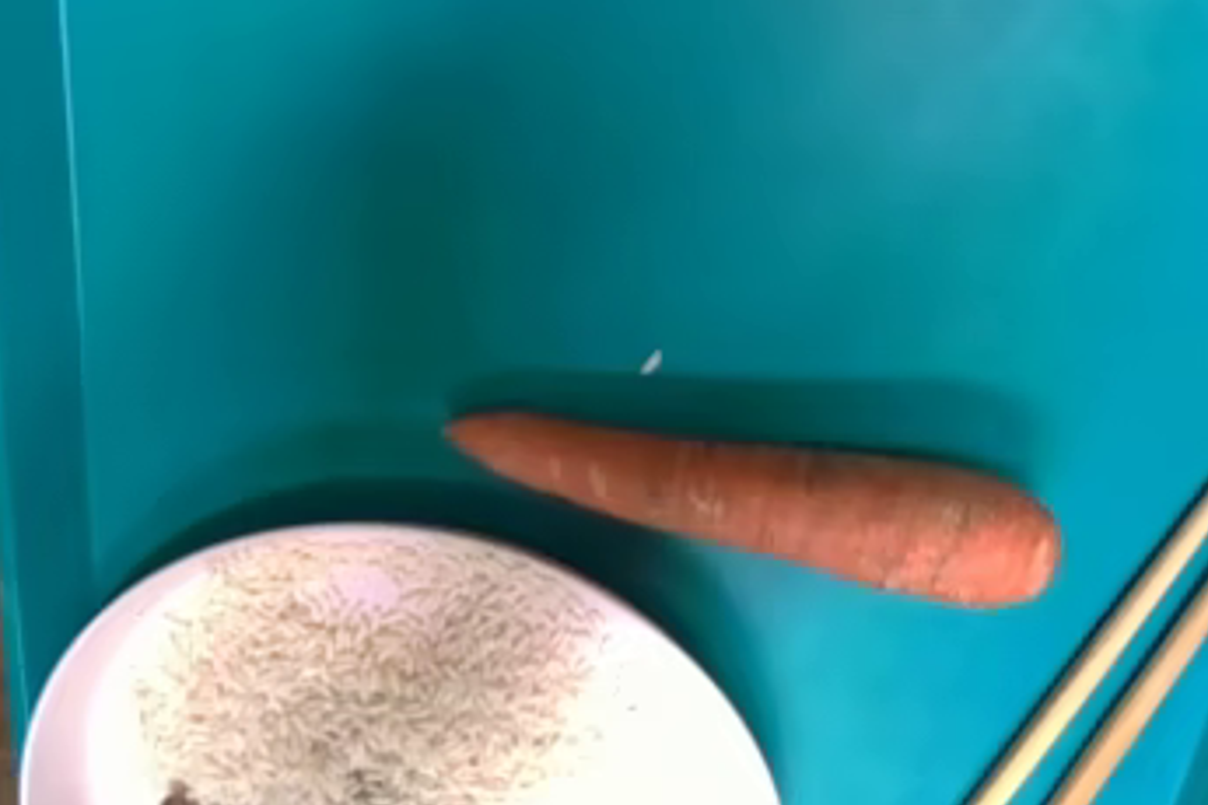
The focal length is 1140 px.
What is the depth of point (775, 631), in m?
0.27
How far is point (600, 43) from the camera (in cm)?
22.1
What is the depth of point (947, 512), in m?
0.23
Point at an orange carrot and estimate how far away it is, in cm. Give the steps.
Location: (915, 526)
Opposite edges: (448, 433), (1059, 555)
Apparent size = √((1059 - 448)² + (555 - 433)²) = 623 px
Actual size ≈ 13.3 cm
Distance = focal length × actual size / apparent size = 1140 × 13.3 / 623 = 24.3 cm
